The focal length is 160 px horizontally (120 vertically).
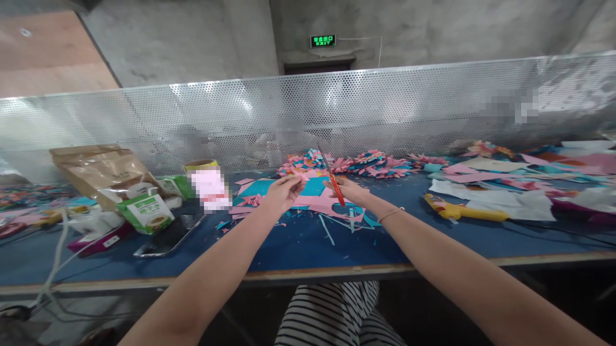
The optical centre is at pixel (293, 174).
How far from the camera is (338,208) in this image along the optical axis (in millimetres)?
398

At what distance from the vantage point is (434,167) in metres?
0.594

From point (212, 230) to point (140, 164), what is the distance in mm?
371

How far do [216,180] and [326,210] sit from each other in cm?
33.5

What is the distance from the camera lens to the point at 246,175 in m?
0.726

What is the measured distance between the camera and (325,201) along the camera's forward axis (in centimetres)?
43.3

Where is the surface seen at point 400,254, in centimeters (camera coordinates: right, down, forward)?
(17.7, 17.5, 25.8)

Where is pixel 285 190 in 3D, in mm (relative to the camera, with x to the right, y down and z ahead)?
(-17, 43, 316)

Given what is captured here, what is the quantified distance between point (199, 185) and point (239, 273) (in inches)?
12.79

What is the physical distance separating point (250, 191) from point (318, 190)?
0.767 feet

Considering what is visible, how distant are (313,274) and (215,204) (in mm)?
347

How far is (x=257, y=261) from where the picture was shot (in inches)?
10.51

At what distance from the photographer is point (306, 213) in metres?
0.391

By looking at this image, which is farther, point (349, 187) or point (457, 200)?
point (457, 200)

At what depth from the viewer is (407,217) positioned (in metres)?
0.259

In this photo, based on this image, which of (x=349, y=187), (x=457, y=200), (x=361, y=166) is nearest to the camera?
(x=349, y=187)

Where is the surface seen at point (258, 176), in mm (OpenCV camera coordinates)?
(-158, 6, 709)

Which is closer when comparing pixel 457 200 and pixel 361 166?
pixel 457 200

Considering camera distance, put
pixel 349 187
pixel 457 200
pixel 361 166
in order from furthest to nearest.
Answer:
pixel 361 166
pixel 457 200
pixel 349 187

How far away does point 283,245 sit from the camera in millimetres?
294

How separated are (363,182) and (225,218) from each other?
0.465 meters

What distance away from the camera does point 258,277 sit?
24.8 cm
